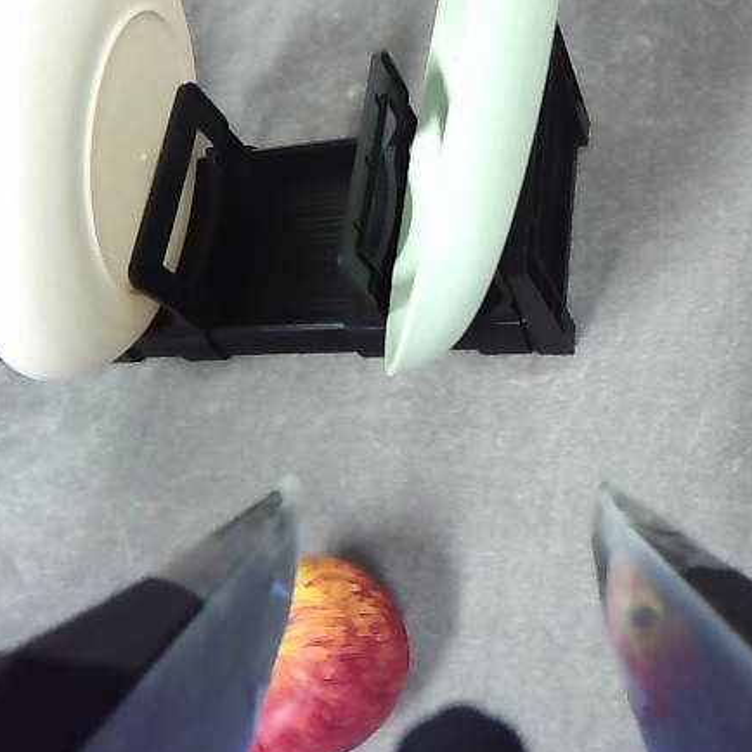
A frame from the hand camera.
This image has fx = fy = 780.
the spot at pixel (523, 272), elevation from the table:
3.0 inches
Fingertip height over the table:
7.1 inches
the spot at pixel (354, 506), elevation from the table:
0.0 inches
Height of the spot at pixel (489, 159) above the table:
5.8 inches
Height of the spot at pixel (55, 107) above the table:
6.1 inches
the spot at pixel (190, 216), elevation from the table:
1.1 inches
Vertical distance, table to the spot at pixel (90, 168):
5.1 inches
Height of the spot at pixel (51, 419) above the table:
0.0 inches
